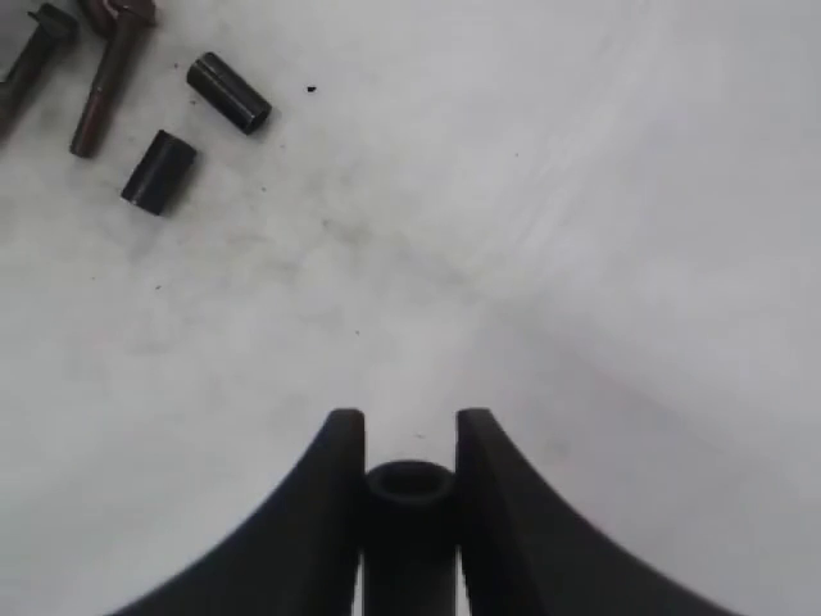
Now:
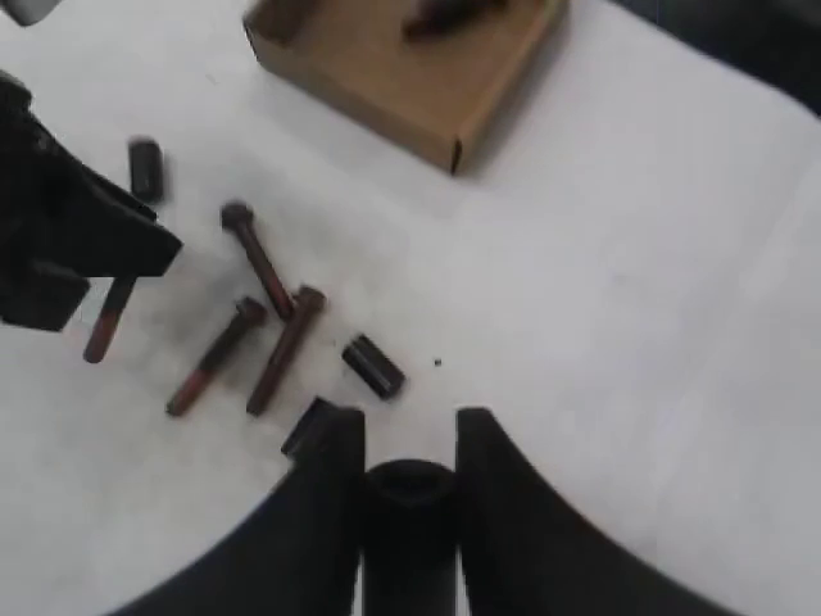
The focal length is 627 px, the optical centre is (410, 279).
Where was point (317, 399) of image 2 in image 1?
[162, 133]
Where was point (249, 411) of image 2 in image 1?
[74, 153]
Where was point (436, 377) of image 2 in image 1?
[311, 109]
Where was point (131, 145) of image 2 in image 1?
out of view
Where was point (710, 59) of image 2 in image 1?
out of view
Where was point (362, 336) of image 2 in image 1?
[210, 55]
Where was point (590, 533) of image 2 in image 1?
on the gripper
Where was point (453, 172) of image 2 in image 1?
out of view
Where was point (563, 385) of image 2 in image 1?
[458, 111]
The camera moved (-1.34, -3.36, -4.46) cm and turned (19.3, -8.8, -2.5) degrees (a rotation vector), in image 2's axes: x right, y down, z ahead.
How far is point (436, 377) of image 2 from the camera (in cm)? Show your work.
Match in image 1: (311, 109)
Lens distortion: small
Corrected for the turn = (311, 109) rotated by (-19.3, 8.8, 2.5) degrees = (413, 323)
Disparity in y = 323 - 377 = -54 px
Pixels from centre = 323 - 279 = 44 px
Depth = (focal length * move down - pixels from centre * move ahead) / disparity = (627 * (-3.36) - 44 * (-4.46)) / (-54) = (-2106.72 - (-196.24)) / (-54) = -1910.48 / (-54) = 35.4 cm
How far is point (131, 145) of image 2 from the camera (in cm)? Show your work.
Match in image 1: out of view, so can't triangulate
Depth: about 38.3 cm
